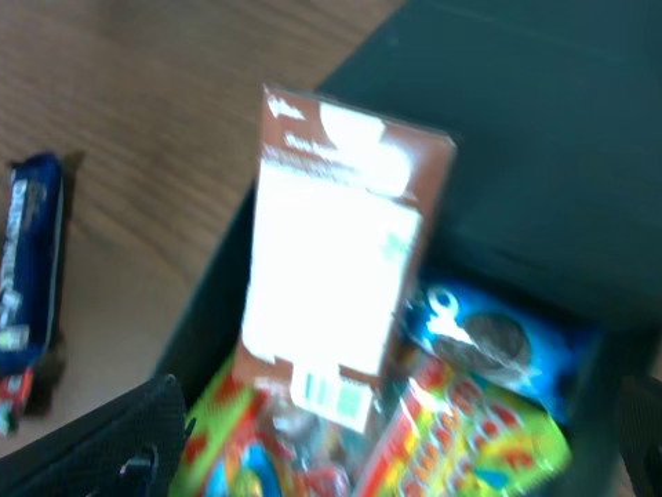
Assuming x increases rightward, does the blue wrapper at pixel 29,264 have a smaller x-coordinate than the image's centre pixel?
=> Yes.
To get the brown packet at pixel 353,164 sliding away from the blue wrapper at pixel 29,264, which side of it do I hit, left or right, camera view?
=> Left.
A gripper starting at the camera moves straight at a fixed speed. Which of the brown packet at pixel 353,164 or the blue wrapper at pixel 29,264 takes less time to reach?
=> The brown packet.
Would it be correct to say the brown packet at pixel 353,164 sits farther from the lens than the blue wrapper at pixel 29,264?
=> No.
